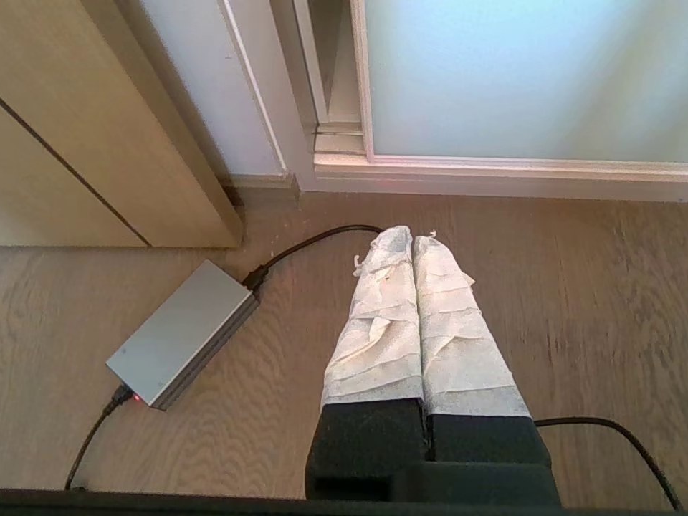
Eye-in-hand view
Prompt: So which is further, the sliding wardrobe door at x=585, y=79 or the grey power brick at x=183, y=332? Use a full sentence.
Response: In terms of distance to the camera, between the sliding wardrobe door at x=585, y=79 and the grey power brick at x=183, y=332 the larger belongs to the grey power brick.

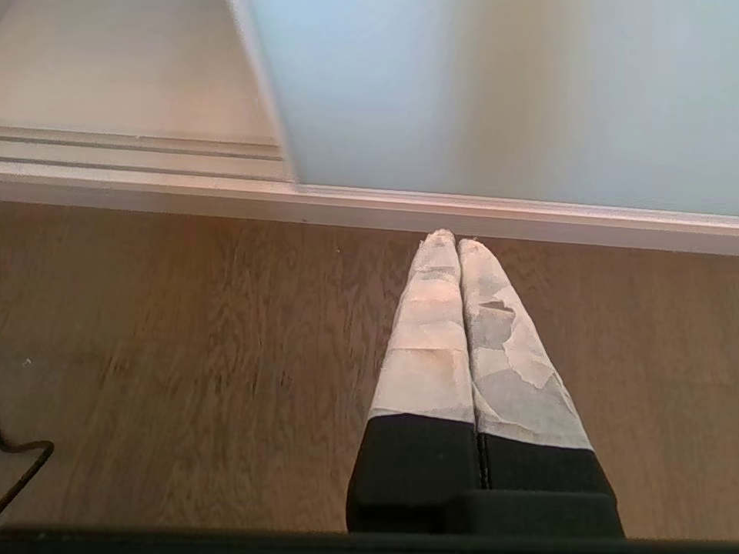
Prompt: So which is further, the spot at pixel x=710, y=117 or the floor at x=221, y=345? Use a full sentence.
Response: In terms of distance to the camera, between the spot at pixel x=710, y=117 and the floor at x=221, y=345 the larger belongs to the floor at x=221, y=345.

